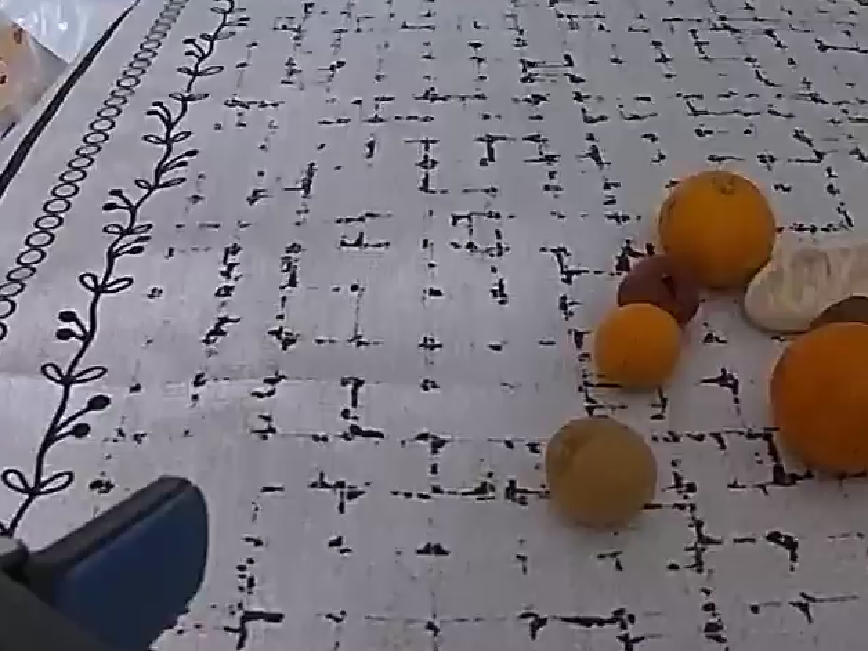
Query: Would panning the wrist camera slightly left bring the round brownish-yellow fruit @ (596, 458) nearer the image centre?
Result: no
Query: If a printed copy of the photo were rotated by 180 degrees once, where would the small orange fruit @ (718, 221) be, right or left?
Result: left
